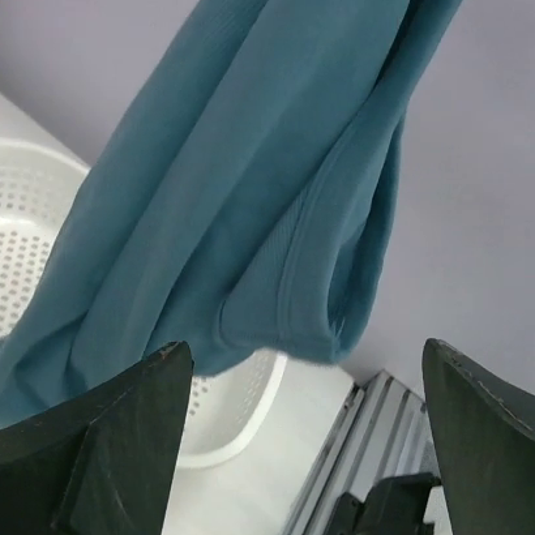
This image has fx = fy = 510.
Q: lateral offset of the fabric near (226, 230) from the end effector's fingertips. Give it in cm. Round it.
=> left 3
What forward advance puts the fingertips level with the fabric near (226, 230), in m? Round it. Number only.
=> 0.06
